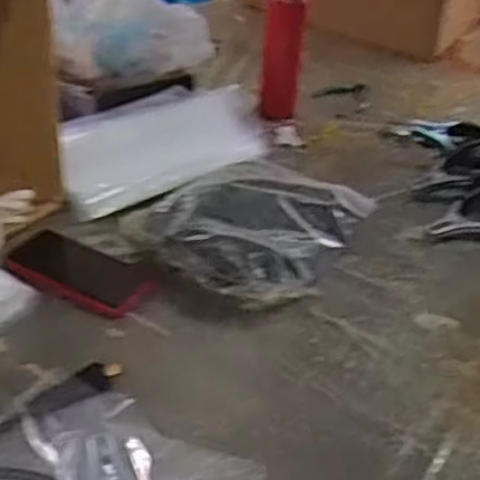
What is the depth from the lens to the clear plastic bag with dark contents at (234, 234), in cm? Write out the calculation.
Edges: (128, 216), (368, 216)
Actual size across the view ≈ 29.8 cm
Size in the image = 368 - 128 = 240 px
Focal length ≈ 770 px
Depth = focal length * actual size / size in the image = 770 * 29.8 / 240 = 95.6 cm
